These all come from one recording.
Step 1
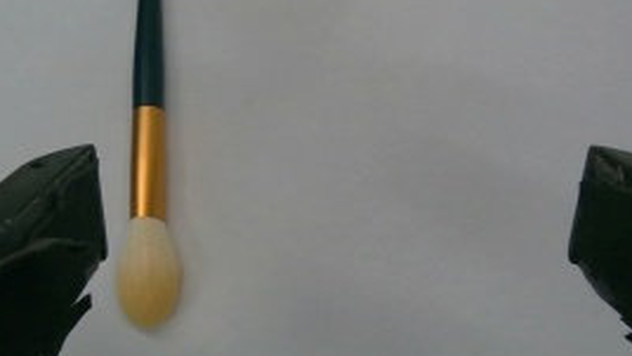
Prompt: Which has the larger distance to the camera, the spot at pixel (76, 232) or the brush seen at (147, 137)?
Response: the brush seen at (147, 137)

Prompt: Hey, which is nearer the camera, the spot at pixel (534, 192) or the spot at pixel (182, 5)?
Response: the spot at pixel (534, 192)

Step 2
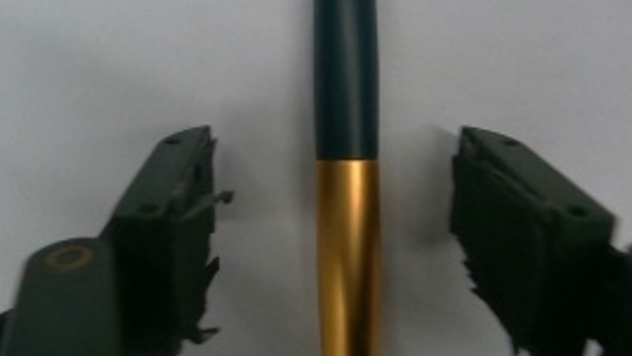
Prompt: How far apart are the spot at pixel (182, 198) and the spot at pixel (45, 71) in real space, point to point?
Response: 6 centimeters

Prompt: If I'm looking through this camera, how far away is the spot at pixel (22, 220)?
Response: 11 centimeters

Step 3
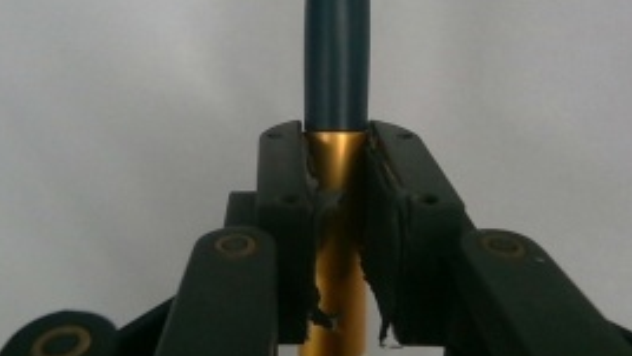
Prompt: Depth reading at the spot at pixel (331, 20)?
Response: 8 centimeters

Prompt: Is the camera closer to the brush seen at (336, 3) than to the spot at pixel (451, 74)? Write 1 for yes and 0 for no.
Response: 1

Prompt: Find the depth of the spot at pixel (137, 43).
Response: 16 centimeters

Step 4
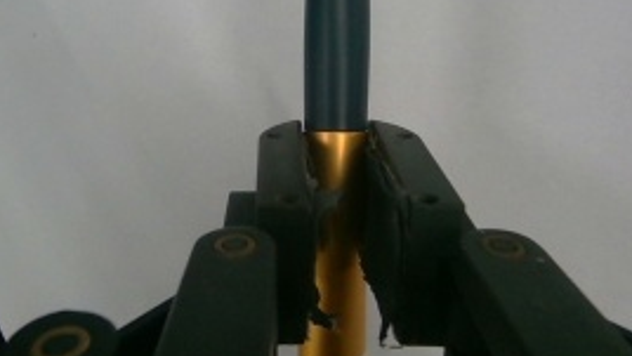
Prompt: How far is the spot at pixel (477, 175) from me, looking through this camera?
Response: 16 centimeters

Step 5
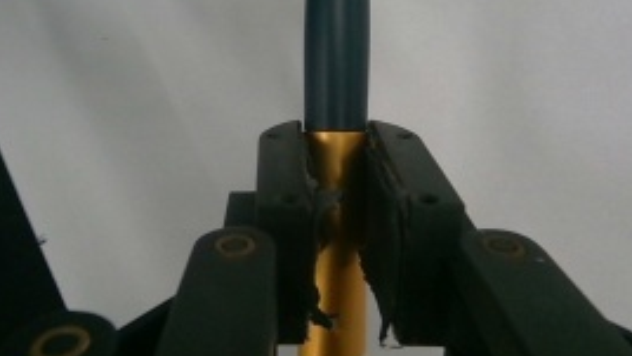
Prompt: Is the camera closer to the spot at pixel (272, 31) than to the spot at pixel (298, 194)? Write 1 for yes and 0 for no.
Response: 0

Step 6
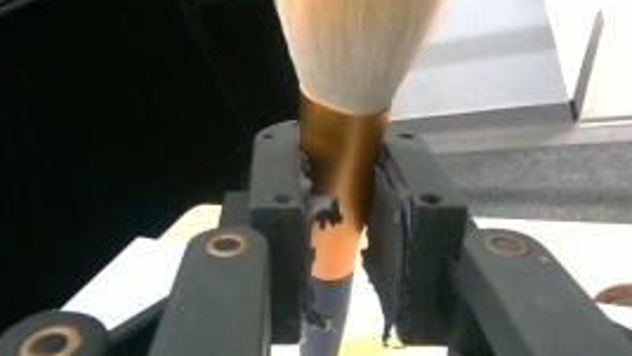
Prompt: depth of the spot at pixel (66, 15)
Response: 121 centimeters

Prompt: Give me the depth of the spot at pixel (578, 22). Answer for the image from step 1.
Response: 21 centimeters

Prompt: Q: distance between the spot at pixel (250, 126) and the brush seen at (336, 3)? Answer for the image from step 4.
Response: 9 centimeters

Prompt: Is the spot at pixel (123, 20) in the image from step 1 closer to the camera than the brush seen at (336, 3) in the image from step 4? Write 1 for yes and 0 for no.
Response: 0

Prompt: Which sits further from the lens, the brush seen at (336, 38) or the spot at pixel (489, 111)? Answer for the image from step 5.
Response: the spot at pixel (489, 111)

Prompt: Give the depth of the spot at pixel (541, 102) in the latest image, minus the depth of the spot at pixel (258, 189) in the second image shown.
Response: 153 centimeters

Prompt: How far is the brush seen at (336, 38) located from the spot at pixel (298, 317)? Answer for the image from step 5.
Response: 4 centimeters

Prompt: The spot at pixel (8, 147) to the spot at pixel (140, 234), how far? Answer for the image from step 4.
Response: 6 centimeters

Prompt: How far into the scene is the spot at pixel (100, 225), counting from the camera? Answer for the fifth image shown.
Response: 19 centimeters

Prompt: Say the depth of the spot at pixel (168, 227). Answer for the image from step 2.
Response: 7 centimeters

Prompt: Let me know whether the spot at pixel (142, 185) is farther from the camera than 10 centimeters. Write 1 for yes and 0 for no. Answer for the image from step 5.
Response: 1

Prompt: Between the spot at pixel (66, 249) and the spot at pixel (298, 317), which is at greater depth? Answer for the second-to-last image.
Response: the spot at pixel (66, 249)

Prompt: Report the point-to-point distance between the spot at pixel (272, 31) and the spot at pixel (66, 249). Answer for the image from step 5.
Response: 11 centimeters

